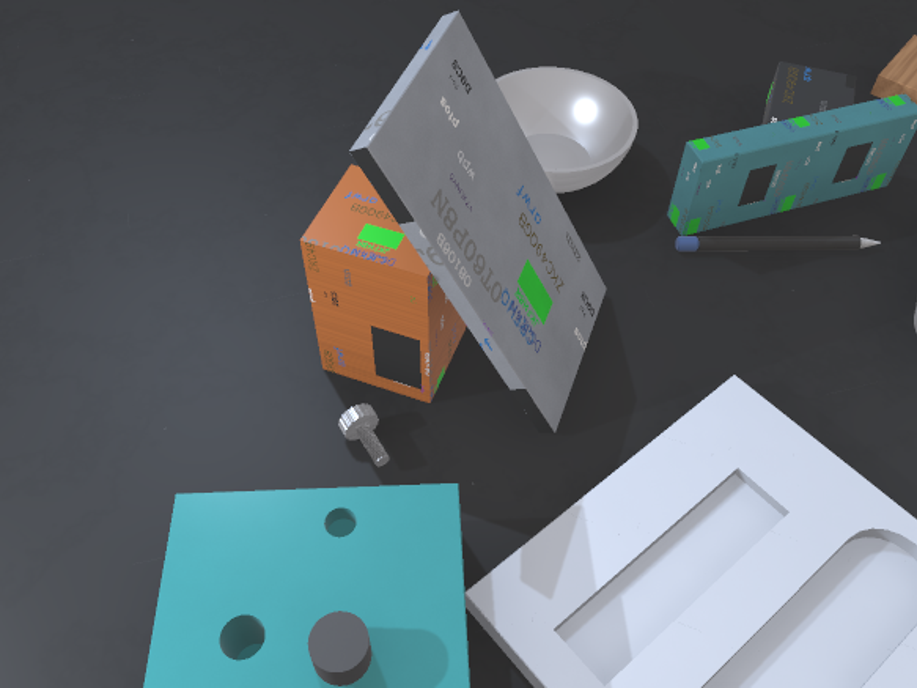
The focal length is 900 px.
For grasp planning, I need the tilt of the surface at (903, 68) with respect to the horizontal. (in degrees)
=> 0
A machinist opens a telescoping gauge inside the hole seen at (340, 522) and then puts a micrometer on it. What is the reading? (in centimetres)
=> 1.4
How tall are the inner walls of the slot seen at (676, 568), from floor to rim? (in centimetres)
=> 0.6
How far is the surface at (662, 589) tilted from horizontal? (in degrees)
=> 0
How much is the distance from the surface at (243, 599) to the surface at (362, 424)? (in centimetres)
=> 11.4
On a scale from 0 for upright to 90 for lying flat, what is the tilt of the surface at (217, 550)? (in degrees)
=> 90
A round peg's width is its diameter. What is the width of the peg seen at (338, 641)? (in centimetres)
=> 2.3
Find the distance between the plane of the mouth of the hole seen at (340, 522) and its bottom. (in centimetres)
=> 1.0
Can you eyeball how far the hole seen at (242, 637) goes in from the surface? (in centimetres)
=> 3.3
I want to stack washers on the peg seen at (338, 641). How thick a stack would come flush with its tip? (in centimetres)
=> 1.6
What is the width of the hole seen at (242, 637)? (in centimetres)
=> 1.8
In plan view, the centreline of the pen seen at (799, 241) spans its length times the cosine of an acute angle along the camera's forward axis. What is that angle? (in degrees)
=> 88
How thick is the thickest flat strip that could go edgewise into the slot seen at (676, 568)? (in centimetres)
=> 3.1
